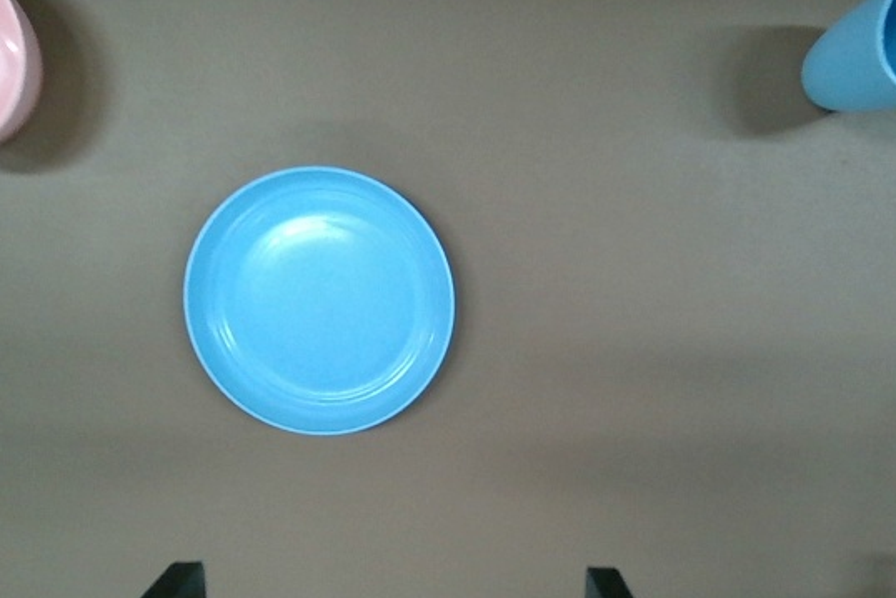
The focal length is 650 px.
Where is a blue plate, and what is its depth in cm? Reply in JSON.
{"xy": [318, 287], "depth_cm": 49.0}
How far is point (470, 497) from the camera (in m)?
0.527
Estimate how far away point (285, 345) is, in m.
0.498
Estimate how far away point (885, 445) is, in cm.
52.1
